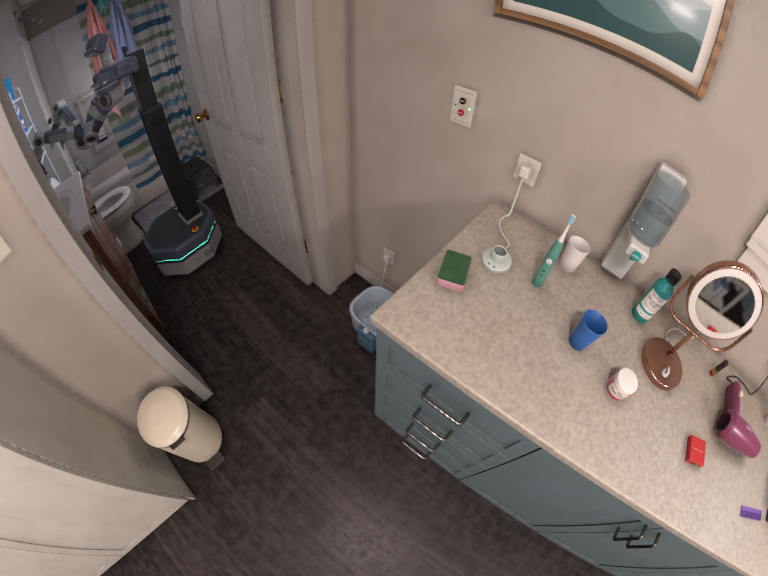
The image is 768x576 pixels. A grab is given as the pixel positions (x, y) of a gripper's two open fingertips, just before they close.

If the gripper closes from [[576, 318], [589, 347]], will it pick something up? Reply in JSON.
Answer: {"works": true}

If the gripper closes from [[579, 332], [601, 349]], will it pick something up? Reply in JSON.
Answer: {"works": false, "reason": "finger_hits_object"}

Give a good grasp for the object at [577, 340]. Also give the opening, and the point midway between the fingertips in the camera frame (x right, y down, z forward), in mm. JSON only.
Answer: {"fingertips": [[569, 325], [600, 345]], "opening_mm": 89, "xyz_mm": [434, 103, 602]}

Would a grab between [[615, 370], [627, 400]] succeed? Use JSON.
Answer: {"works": true}

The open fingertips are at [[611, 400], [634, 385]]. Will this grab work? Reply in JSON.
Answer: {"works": true}

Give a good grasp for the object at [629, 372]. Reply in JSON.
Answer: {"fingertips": [[611, 371], [628, 400]]}

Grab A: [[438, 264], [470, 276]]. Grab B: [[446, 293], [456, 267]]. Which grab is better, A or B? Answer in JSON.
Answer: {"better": "A", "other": "finger_hits_object"}

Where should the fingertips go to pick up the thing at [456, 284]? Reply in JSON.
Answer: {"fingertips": [[436, 267], [470, 278]]}

